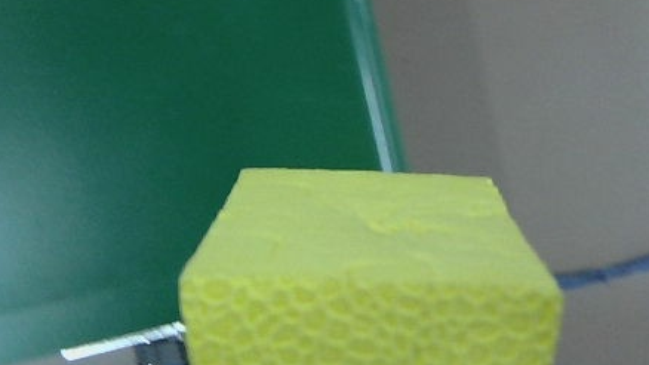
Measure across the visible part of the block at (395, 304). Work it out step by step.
Physical span ≈ 6.3 cm
Endpoints: (180, 304), (562, 304)
Span in the image = 562 − 180 = 382 px
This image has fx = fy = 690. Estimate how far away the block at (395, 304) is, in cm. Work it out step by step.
Depth = focal length × physical span ÷ span in the image = 690 × 6.3 ÷ 382 = 11.4 cm
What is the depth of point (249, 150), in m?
0.236
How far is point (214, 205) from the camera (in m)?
0.237
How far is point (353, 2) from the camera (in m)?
0.234
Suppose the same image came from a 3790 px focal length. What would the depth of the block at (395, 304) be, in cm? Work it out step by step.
Depth = focal length × physical span ÷ span in the image = 3790 × 6.3 ÷ 382 = 62.5 cm
